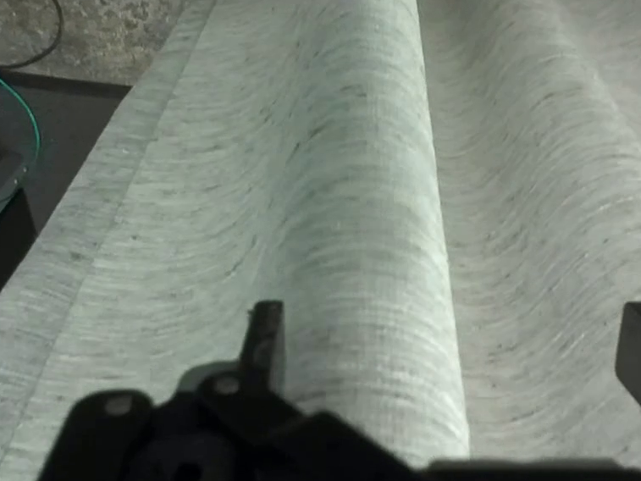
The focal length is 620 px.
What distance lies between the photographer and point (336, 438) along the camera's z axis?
0.304 feet

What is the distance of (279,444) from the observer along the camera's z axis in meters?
0.092

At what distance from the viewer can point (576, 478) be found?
92mm

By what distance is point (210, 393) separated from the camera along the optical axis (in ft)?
0.371

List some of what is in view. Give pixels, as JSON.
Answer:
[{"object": "curtain", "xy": [369, 191]}]

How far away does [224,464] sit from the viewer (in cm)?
11.5

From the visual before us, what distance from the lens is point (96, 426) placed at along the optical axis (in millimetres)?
102

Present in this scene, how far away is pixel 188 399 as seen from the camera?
4.58 inches
